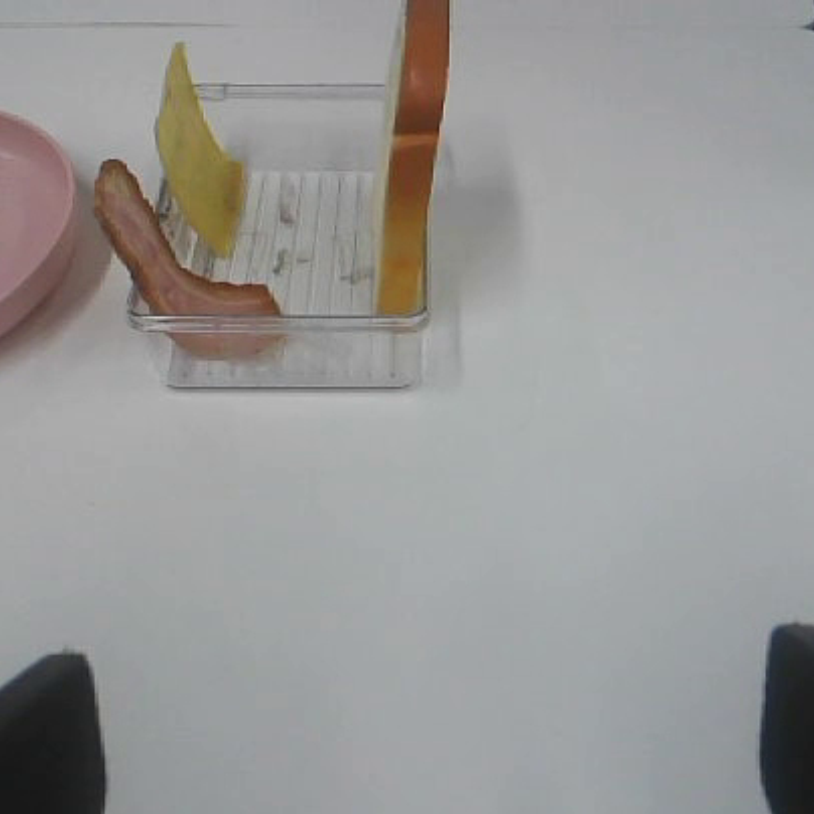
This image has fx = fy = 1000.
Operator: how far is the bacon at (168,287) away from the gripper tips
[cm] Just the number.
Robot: 36.5
